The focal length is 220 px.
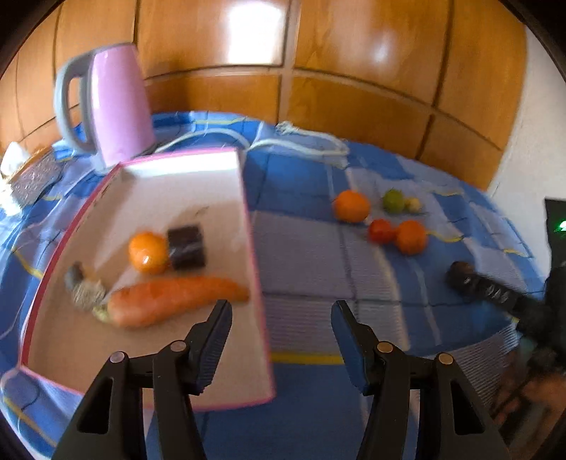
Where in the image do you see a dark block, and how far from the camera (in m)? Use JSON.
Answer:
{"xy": [186, 247], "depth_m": 0.147}

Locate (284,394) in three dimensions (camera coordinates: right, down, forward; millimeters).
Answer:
(2, 89, 109)

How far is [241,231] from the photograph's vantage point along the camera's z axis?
0.666 feet

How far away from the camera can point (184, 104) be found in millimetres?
406

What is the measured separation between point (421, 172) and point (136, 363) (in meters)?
0.563

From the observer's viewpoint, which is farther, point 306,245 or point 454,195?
point 454,195

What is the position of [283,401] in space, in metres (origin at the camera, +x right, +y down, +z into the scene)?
(0.001, 0.092, 0.106)

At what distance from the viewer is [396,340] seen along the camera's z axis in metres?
0.139

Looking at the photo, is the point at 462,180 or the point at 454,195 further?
the point at 462,180

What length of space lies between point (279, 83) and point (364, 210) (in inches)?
14.68

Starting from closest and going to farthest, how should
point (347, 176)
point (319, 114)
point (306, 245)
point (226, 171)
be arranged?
point (306, 245), point (226, 171), point (347, 176), point (319, 114)

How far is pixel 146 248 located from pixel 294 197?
18.0cm

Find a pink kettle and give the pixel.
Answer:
[113, 106]

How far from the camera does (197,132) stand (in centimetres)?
38.7

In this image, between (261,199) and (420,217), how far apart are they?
0.751 ft

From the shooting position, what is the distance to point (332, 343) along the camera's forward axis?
0.449ft

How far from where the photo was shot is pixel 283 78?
37.5cm

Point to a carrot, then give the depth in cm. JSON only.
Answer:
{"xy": [173, 297], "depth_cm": 12.7}

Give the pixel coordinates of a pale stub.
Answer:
[85,292]

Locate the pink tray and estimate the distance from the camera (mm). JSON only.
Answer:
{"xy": [230, 259], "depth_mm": 178}

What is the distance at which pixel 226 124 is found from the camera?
42.8 centimetres

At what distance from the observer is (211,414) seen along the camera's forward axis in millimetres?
94

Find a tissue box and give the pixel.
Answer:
(30, 173)
